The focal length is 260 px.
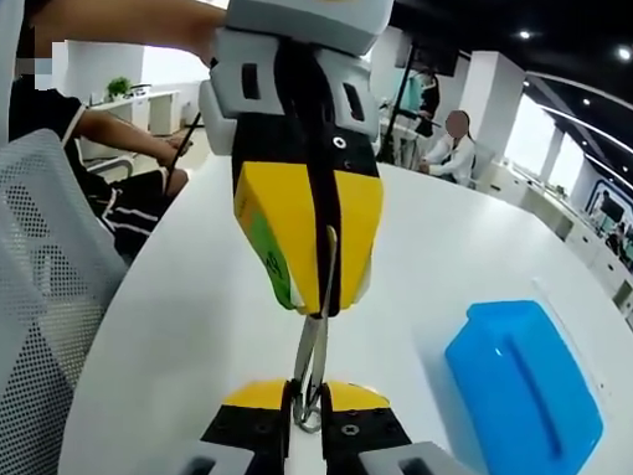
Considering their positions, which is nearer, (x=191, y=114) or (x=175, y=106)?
(x=175, y=106)

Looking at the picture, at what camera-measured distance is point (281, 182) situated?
0.078 m

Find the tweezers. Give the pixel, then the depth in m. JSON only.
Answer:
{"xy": [312, 334], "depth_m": 0.086}

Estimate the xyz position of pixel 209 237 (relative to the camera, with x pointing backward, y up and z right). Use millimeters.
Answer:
(-265, 2, -115)

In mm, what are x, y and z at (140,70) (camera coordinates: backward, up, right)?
(-3085, 3027, -2962)

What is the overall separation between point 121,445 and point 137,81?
5170mm

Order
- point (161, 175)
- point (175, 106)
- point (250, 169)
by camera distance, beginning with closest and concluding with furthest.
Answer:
point (250, 169)
point (161, 175)
point (175, 106)

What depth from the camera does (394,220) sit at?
1.286ft

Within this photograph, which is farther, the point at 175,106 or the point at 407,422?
the point at 175,106

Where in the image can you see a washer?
(307, 416)

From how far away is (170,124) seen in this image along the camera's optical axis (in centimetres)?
326.0

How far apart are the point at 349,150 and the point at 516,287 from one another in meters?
0.380

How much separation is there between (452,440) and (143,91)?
4663 mm

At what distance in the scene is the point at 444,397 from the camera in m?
0.155

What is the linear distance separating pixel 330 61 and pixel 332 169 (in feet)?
0.225

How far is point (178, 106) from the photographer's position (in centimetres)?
334.5

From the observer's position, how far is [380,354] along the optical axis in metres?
0.183

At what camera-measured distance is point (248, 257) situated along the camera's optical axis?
9.86 inches

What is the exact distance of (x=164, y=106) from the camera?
305.0 centimetres
